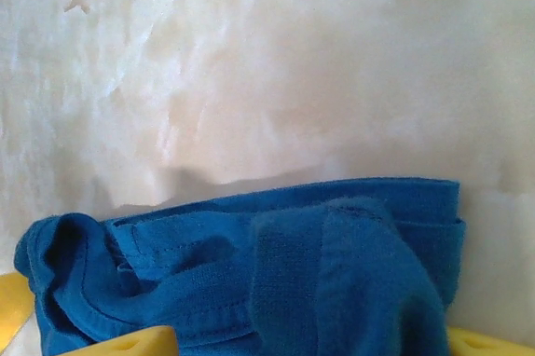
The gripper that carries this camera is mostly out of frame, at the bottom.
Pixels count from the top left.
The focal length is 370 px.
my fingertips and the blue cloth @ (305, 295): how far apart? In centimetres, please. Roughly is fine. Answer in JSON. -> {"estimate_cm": 2}
